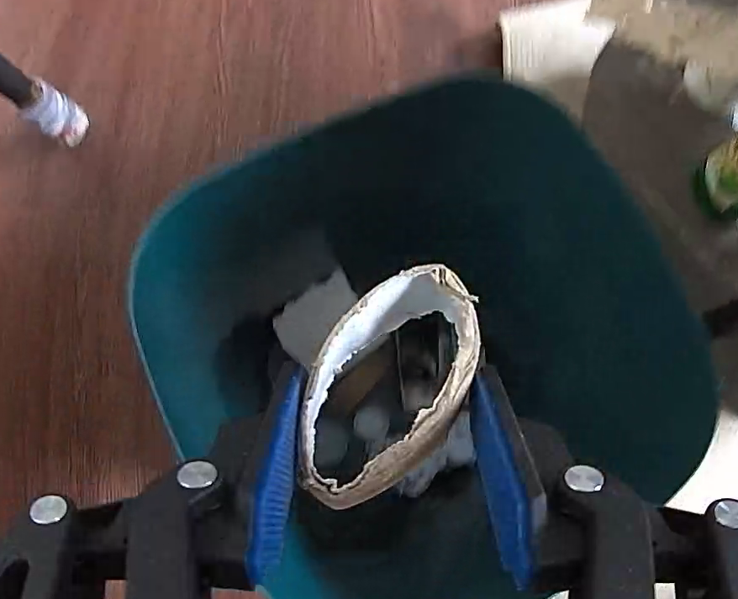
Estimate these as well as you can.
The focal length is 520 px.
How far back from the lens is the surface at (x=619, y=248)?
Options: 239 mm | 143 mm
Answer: 239 mm
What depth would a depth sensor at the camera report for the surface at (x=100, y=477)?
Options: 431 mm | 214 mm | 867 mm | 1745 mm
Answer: 431 mm
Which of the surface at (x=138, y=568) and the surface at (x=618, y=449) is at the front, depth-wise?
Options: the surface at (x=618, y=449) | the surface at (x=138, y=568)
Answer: the surface at (x=138, y=568)
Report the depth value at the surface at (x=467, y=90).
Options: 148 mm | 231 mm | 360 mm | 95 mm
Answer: 231 mm
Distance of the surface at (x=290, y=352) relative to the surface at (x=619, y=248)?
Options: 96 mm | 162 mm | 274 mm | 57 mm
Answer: 274 mm
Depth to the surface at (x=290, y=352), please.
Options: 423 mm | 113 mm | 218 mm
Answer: 423 mm
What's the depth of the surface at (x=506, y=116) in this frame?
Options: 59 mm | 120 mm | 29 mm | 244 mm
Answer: 244 mm
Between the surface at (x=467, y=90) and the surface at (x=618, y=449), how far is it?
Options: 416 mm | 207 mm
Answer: 207 mm
